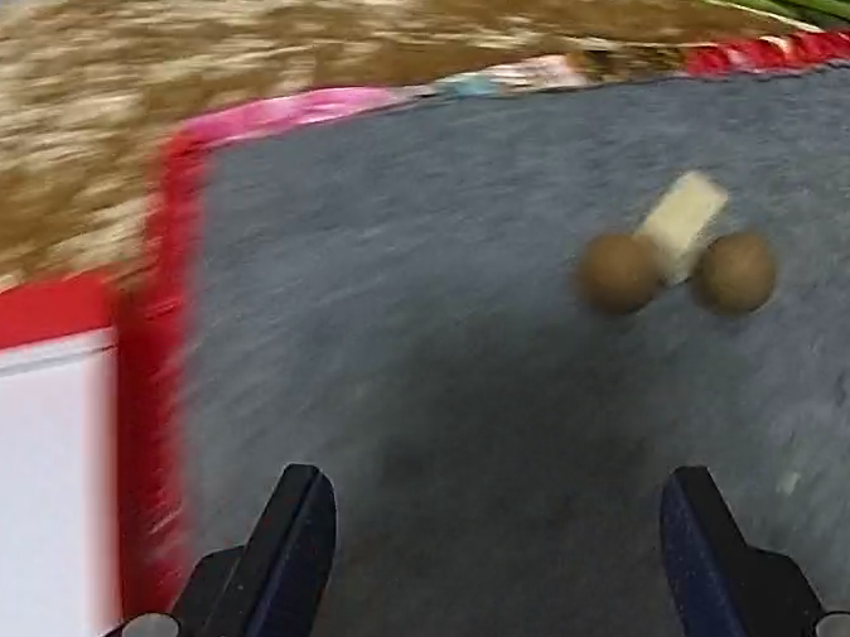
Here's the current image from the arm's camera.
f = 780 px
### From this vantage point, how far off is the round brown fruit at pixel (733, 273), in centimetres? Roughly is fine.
20

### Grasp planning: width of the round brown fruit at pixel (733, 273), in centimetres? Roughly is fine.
2

